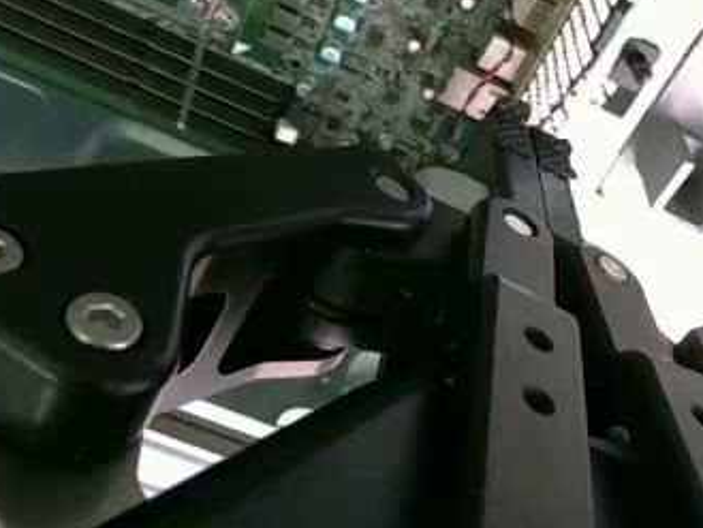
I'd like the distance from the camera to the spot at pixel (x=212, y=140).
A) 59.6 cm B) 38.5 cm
B)
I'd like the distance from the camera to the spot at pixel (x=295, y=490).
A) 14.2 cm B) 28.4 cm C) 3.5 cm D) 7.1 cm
D)
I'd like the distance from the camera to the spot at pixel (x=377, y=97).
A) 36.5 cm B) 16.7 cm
A)
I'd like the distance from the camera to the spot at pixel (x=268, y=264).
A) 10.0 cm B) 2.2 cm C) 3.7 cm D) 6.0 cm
A)
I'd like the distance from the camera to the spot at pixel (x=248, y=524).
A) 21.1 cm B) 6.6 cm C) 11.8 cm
B)
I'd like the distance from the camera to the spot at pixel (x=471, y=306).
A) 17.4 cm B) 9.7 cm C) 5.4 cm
B)
